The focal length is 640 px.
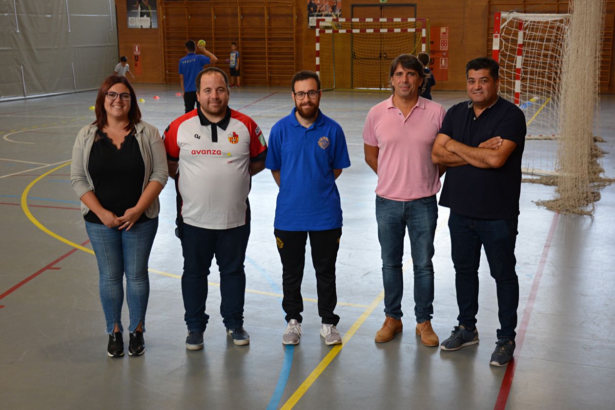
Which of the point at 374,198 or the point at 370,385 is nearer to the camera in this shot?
the point at 370,385

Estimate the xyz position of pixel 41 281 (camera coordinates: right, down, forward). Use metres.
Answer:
(-2.29, 0.66, 5.49)

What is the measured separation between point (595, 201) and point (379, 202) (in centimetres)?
507

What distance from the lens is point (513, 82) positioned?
20.7m

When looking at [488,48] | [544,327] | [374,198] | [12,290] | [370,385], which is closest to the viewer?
[370,385]

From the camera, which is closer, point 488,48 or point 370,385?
point 370,385

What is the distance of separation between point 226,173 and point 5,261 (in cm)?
314

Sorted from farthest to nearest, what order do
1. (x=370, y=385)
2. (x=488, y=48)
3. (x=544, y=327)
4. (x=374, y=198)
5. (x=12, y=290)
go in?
1. (x=488, y=48)
2. (x=374, y=198)
3. (x=12, y=290)
4. (x=544, y=327)
5. (x=370, y=385)

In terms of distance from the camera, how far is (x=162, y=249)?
638 centimetres

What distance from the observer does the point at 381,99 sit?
787 inches

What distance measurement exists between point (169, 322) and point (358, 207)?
12.4 ft

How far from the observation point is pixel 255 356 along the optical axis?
412cm

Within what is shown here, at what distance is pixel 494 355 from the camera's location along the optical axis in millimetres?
3965

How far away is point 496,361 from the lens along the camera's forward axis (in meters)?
3.93

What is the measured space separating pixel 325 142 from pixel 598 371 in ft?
7.11

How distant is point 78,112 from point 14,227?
11.3 meters

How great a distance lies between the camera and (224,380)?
3.82m

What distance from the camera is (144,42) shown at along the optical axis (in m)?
26.2

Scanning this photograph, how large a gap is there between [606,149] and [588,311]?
789cm

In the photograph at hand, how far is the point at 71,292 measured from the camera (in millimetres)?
5246

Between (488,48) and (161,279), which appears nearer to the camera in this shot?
(161,279)

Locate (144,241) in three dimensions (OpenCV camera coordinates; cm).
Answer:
(-103, 23, 404)

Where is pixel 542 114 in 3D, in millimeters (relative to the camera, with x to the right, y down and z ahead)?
(5977, -2308, 16266)
